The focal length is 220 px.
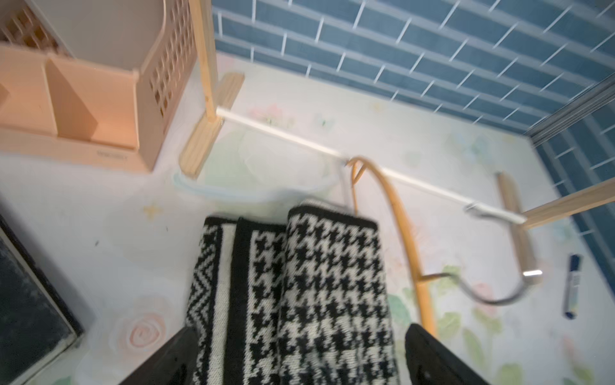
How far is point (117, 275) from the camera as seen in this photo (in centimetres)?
23.7

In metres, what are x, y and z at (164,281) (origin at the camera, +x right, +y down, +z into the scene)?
(-0.154, 0.080, 0.244)

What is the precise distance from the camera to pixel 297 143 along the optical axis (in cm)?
38.2

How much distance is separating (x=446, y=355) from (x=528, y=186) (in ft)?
2.191

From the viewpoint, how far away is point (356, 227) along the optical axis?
0.934 feet

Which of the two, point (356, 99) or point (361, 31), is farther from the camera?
point (356, 99)

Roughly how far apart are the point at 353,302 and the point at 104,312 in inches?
10.53

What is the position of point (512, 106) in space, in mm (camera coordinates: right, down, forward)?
(546, -242, 555)

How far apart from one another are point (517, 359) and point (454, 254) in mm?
156

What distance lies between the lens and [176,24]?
31.3 cm

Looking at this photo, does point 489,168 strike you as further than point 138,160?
Yes

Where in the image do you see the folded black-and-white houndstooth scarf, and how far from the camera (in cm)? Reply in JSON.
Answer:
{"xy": [329, 266], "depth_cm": 25.3}

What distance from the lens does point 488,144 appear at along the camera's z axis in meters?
0.543

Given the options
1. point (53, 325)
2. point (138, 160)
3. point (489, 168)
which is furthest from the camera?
point (489, 168)

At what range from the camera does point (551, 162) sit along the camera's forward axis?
0.547 meters

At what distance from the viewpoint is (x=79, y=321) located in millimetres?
215

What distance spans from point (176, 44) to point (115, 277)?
305 millimetres

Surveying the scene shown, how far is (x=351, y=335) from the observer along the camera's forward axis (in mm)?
235
